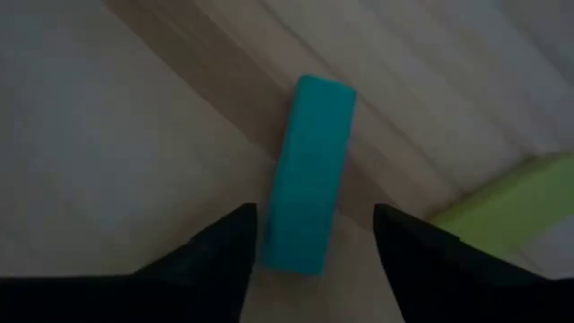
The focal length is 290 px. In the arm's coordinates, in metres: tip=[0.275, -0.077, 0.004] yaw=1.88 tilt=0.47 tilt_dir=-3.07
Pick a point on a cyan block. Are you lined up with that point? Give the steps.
Cyan block: at (308, 172)
Going straight down, the gripper lands at: (317, 213)
Offset right in the picture ≈ -0.003 m
Offset up in the picture ≈ 0.015 m
Picture right, in the arm's axes = (cos(yaw), sin(yaw)) = (cos(1.88), sin(1.88)) = (-0.304, 0.953)
Picture up, in the arm's axes = (-sin(yaw), cos(yaw)) = (-0.953, -0.304)
Move = offset right × picture right + offset up × picture up = -0.003 × (-0.304, 0.953) + 0.015 × (-0.953, -0.304) = (-0.013, -0.007) m
New position = tip + move = (0.275, -0.077) + (-0.013, -0.007) = (0.262, -0.084) m
Length of the move = √((-0.013)² + (-0.007)²) = 0.015 m
Lined up (within 0.02 m)? 0.015 < 0.02, so yes
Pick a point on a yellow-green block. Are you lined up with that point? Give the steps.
Yellow-green block: at (511, 194)
Going straight down, the gripper lands at: (317, 213)
Offset right in the picture ≈ 0.087 m
Offset up in the picture ≈ 0.007 m
Picture right, in the arm's axes = (cos(yaw), sin(yaw)) = (cos(1.88), sin(1.88)) = (-0.304, 0.953)
Picture up, in the arm's axes = (-sin(yaw), cos(yaw)) = (-0.953, -0.304)
Move = offset right × picture right + offset up × picture up = 0.087 × (-0.304, 0.953) + 0.007 × (-0.953, -0.304) = (-0.033, 0.081) m
New position = tip + move = (0.275, -0.077) + (-0.033, 0.081) = (0.242, 0.004) m
Length of the move = √((-0.033)² + 0.081²) = 0.087 m
Lined up (within 0.02 m)? 0.087 ≥ 0.02, so no
